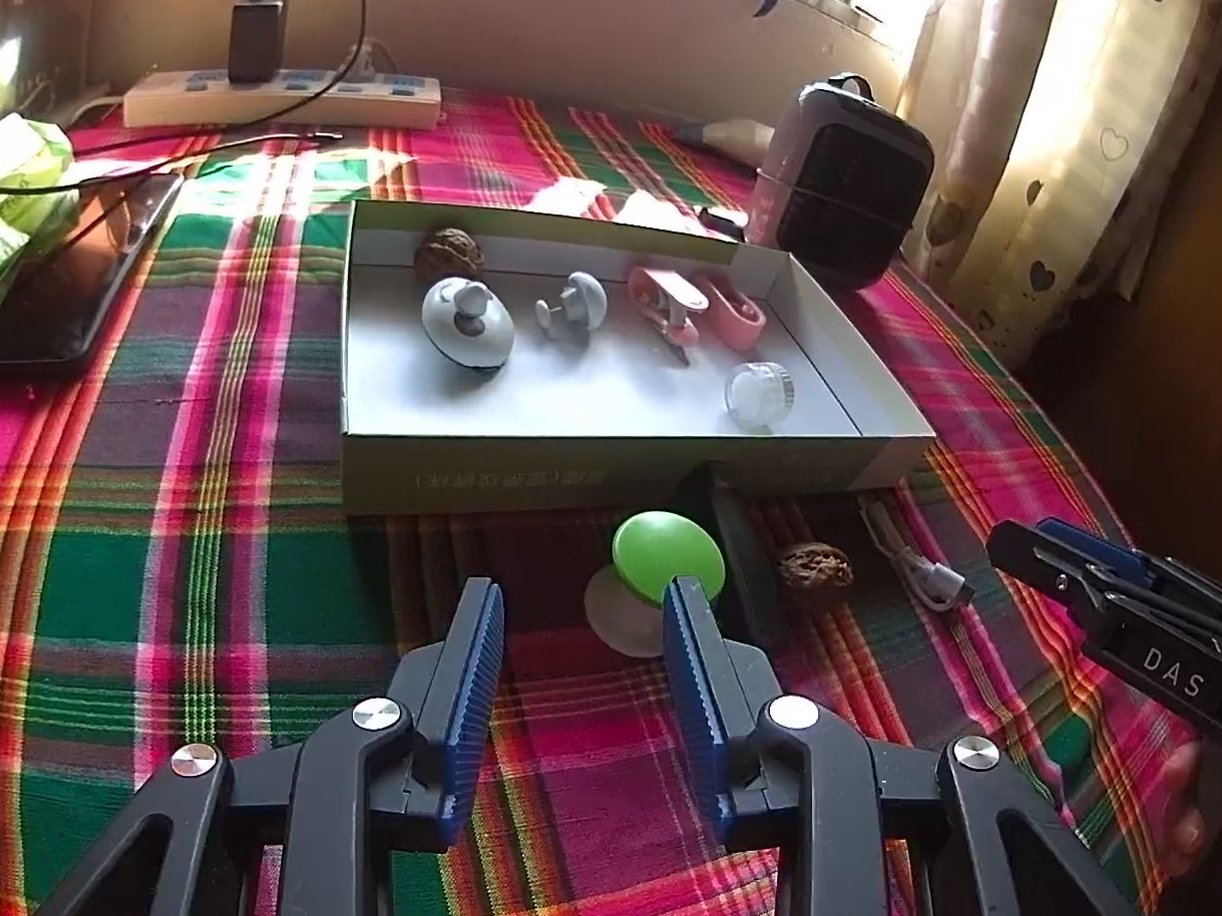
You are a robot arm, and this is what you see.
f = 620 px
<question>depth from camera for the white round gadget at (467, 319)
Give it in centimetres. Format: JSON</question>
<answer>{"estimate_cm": 22.8}</answer>
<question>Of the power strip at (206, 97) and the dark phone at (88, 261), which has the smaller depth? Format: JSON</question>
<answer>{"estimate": "dark phone"}</answer>
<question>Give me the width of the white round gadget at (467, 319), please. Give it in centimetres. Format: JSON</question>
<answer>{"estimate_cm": 4.2}</answer>
